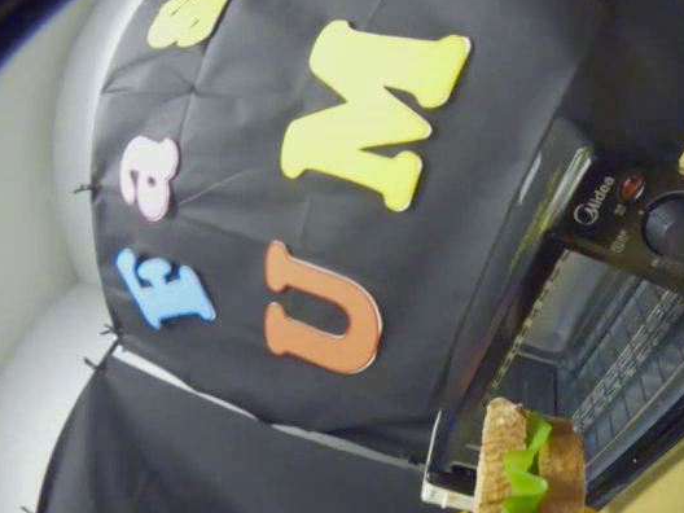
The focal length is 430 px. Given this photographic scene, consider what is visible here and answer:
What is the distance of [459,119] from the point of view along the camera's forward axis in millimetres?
627

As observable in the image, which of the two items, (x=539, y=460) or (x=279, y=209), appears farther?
(x=279, y=209)

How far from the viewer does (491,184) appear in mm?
643

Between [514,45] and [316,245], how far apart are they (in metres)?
0.548

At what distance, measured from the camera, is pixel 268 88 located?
757 millimetres

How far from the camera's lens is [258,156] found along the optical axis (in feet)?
2.699

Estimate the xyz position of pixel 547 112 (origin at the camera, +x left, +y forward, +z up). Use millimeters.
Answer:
(-278, 550, 264)

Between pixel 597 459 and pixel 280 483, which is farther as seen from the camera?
pixel 280 483

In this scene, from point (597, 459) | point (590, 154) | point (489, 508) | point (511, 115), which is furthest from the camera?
point (511, 115)

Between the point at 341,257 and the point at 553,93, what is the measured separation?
51.5cm

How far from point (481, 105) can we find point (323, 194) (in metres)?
0.339

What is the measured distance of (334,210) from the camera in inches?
31.65

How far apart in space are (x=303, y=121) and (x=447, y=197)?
320 millimetres

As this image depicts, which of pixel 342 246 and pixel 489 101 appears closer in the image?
pixel 489 101

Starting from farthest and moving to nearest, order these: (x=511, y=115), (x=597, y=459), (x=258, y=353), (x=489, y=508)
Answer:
1. (x=258, y=353)
2. (x=511, y=115)
3. (x=597, y=459)
4. (x=489, y=508)

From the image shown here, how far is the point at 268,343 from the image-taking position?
1052 mm

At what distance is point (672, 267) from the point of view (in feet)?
0.562

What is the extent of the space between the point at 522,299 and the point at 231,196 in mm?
774

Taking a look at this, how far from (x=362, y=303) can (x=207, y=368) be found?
649 mm

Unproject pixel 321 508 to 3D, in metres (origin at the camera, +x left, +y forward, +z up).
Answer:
(0.110, 0.880, -0.683)

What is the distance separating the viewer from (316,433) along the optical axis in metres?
1.176

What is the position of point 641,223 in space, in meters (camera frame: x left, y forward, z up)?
(-0.146, 0.172, 0.026)

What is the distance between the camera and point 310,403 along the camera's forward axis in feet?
3.648
